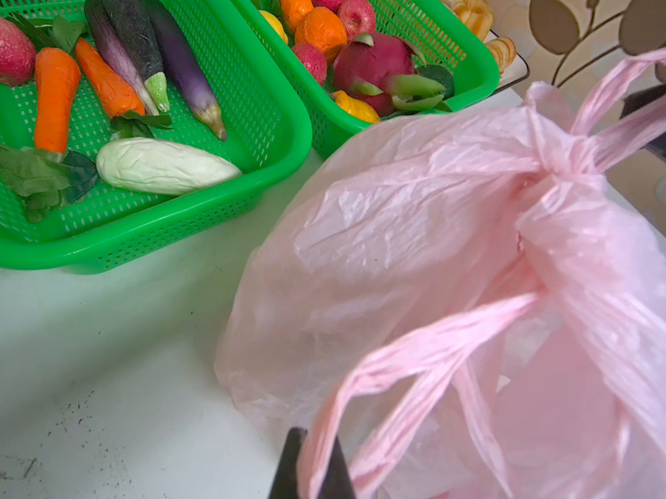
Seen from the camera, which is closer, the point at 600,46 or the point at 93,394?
the point at 93,394

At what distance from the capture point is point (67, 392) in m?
0.242

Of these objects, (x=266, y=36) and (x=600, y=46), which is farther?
(x=600, y=46)

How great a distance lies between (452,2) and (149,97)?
50.1 centimetres

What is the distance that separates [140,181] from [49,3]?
0.858 feet

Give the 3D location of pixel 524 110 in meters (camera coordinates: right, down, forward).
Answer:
(0.069, -0.047, 0.129)

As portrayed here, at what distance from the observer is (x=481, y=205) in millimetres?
133

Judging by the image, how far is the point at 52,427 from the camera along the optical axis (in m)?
0.230

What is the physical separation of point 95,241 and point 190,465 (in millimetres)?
165

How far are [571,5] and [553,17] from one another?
0.089 ft

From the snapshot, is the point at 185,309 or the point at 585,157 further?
the point at 185,309

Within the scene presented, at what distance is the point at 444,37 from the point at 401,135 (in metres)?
0.395

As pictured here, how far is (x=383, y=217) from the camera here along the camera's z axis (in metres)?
0.143

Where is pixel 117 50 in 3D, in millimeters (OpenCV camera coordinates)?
(-229, -197, 350)

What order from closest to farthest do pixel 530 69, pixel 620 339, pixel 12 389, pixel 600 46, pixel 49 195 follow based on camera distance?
pixel 620 339 < pixel 12 389 < pixel 49 195 < pixel 600 46 < pixel 530 69

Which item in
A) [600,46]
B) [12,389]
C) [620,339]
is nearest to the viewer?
[620,339]

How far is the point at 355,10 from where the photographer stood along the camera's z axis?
0.482 meters

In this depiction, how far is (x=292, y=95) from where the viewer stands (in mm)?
308

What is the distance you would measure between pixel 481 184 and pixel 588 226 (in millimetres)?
38

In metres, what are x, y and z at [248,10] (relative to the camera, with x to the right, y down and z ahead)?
(-0.088, -0.229, 0.347)

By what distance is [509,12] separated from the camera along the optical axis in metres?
0.632

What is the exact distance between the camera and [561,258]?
0.334ft

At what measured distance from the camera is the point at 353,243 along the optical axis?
0.490ft
